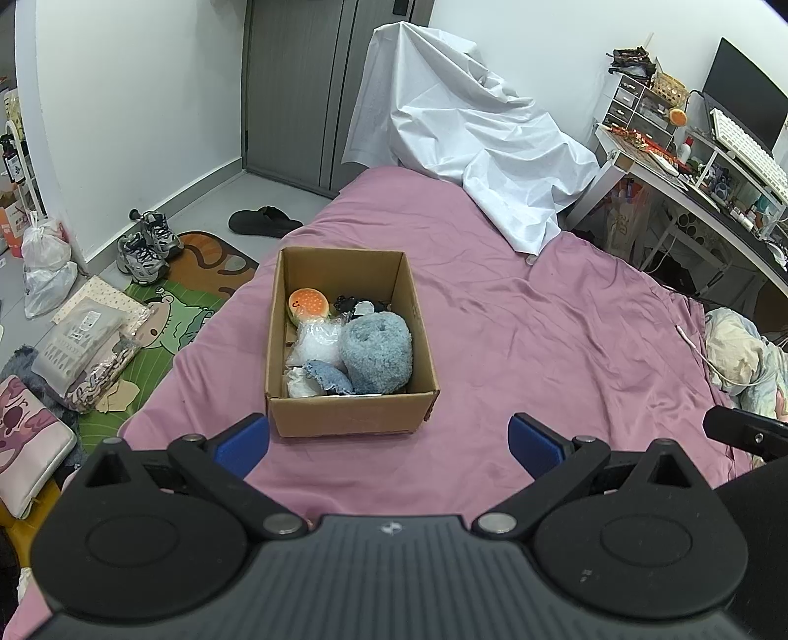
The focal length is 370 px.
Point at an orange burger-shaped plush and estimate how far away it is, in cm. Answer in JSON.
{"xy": [305, 303], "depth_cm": 44.1}
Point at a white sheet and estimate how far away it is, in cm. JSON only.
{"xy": [431, 112], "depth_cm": 76.4}
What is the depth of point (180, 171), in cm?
122.5
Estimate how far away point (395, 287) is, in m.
0.479
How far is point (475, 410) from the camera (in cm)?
41.9
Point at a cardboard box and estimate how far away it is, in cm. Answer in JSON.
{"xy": [335, 272], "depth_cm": 45.2}
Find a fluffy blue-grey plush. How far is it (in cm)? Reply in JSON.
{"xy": [376, 349], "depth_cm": 36.5}
